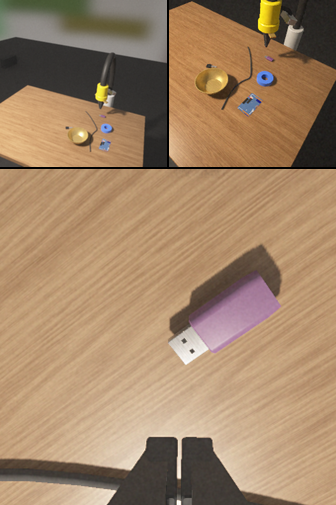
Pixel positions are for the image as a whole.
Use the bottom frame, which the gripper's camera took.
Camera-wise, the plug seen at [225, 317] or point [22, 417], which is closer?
The plug seen at [225, 317] is closest.
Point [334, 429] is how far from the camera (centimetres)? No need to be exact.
The camera is 20 centimetres from point [334, 429].
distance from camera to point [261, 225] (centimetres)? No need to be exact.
Somewhere near 17 centimetres.
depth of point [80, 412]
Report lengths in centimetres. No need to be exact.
20 centimetres, roughly.
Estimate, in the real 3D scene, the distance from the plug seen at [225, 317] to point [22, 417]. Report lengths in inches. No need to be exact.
Looks like 4 inches.
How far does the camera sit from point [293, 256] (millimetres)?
It's 175 millimetres away.
